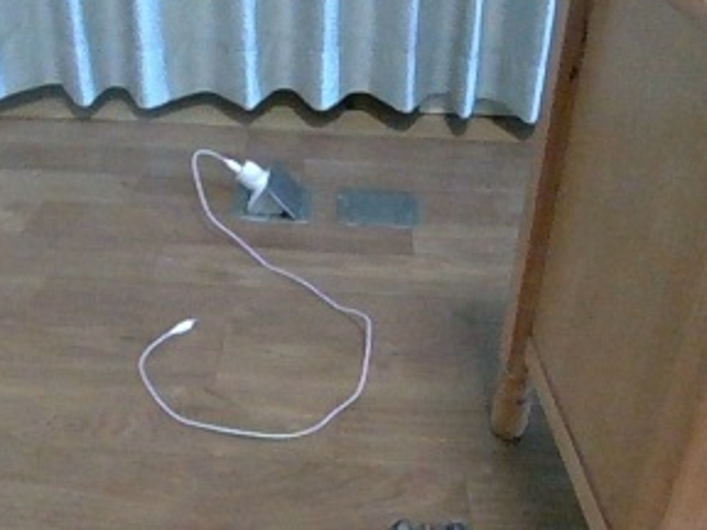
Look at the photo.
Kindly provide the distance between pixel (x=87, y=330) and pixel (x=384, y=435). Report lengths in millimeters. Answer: Taking depth into account, pixel (x=87, y=330) and pixel (x=384, y=435) are 402 mm apart.
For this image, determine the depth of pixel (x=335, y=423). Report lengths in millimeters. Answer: Seen from the camera, pixel (x=335, y=423) lies at a depth of 1026 mm.
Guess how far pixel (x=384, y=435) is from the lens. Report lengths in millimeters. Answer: Along the camera's viewing axis, pixel (x=384, y=435) is 1012 mm out.
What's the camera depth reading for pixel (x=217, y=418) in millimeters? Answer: The depth of pixel (x=217, y=418) is 1025 mm.
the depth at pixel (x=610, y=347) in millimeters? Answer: Pixel (x=610, y=347) is at a depth of 686 mm.
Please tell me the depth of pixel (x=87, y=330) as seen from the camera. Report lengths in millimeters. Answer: The distance between the lens and pixel (x=87, y=330) is 1175 mm.
